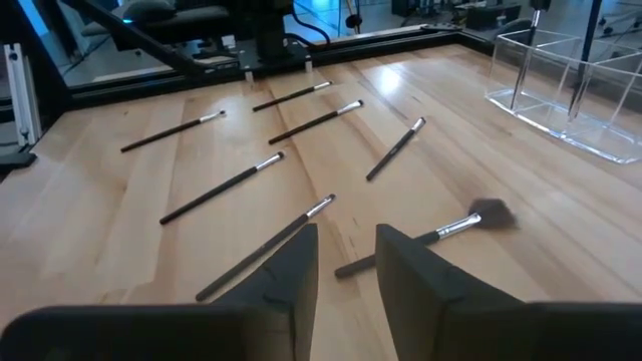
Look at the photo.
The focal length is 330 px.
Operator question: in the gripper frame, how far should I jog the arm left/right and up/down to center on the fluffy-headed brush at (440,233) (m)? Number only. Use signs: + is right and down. (0.083, 0.068)
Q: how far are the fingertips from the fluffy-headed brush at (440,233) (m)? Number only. 0.163
